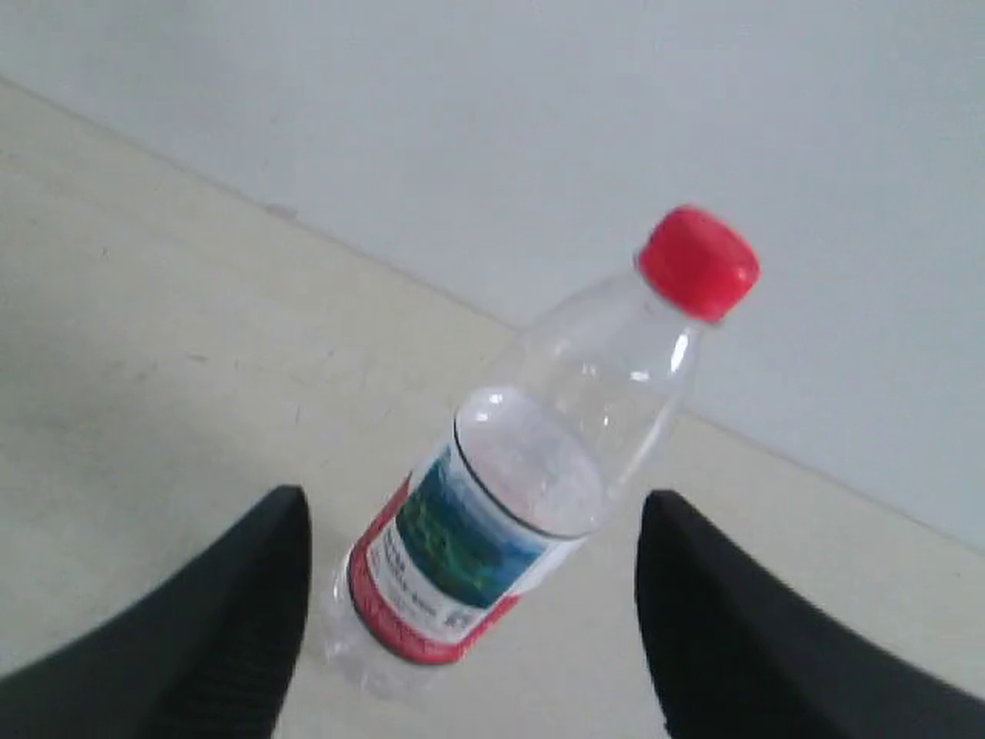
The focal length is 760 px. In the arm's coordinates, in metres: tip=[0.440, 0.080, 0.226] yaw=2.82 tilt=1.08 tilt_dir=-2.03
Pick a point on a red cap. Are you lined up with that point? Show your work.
Red cap: at (696, 260)
Going straight down, the gripper lands: below the picture
Offset right in the picture ≈ 0.054 m
Offset up in the picture ≈ 0.082 m
Picture right, in the arm's axes = (cos(yaw), sin(yaw)) = (cos(2.82), sin(2.82)) = (-0.949, 0.316)
Picture up, in the arm's axes = (-sin(yaw), cos(yaw)) = (-0.316, -0.949)
Move = offset right × picture right + offset up × picture up = 0.054 × (-0.949, 0.316) + 0.082 × (-0.316, -0.949) = (-0.077, -0.061) m
Target = tip + move = (0.440, 0.080) + (-0.077, -0.061) = (0.363, 0.019) m
Distance to move = √((-0.077)² + (-0.061)²) = 0.098 m
Lined up (within 0.02 m)? 0.098 ≥ 0.02, so no
